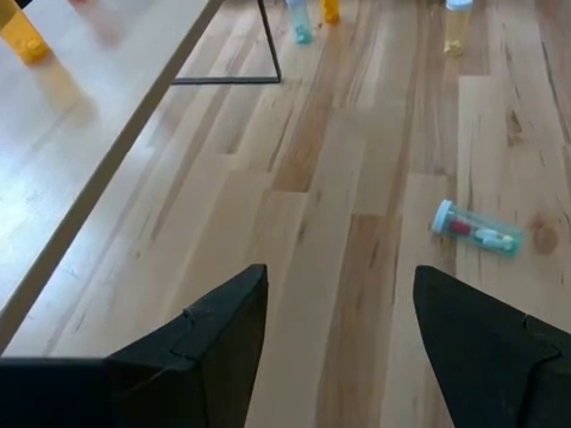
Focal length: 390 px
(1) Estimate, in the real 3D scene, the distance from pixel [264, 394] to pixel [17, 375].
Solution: 25.7 centimetres.
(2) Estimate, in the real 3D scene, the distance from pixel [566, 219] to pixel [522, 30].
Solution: 26.5 centimetres.
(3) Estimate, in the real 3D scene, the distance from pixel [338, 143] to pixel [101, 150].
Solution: 23.1 centimetres.
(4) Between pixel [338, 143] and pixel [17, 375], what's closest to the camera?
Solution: Pixel [17, 375].
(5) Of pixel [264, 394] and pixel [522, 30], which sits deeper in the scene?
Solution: Pixel [522, 30].
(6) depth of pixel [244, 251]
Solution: 33.9 centimetres.
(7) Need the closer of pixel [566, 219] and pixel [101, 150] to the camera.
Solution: Pixel [101, 150].
